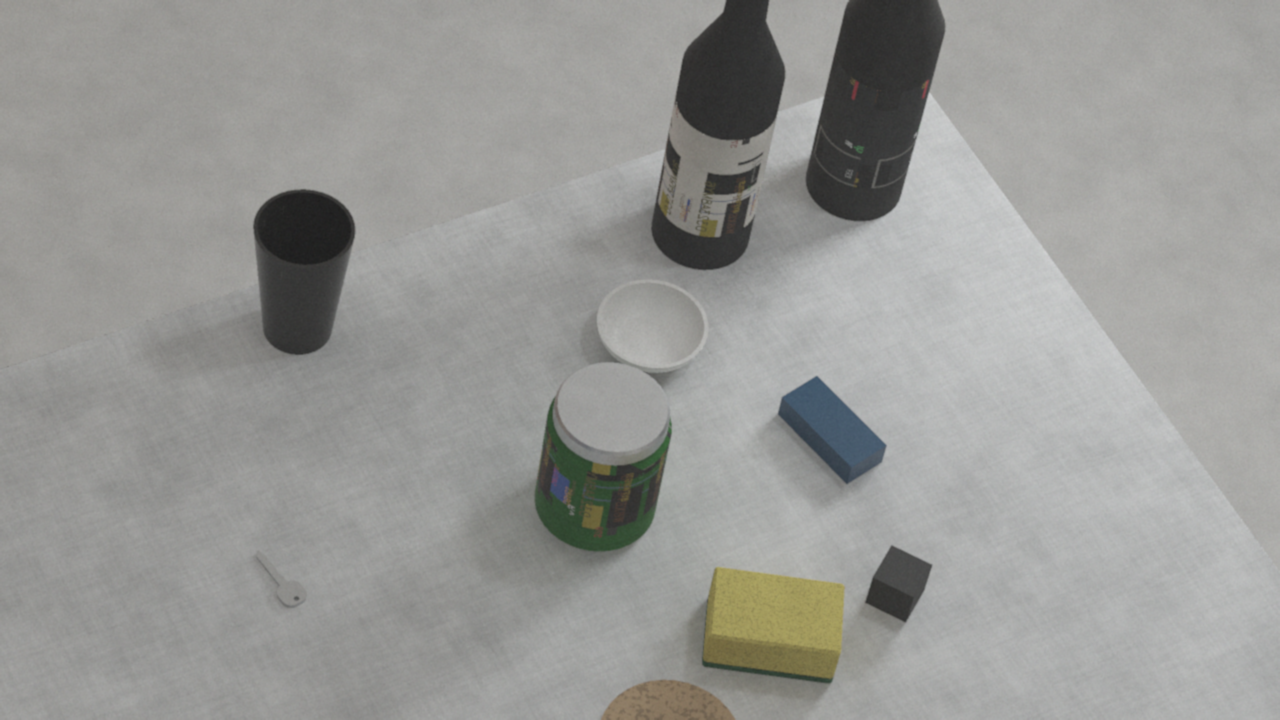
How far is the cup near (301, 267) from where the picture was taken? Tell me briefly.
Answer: Its depth is about 2.57 m.
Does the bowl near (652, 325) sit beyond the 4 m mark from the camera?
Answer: no
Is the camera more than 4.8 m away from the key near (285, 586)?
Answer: no
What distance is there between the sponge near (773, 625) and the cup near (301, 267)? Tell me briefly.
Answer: 0.42 m
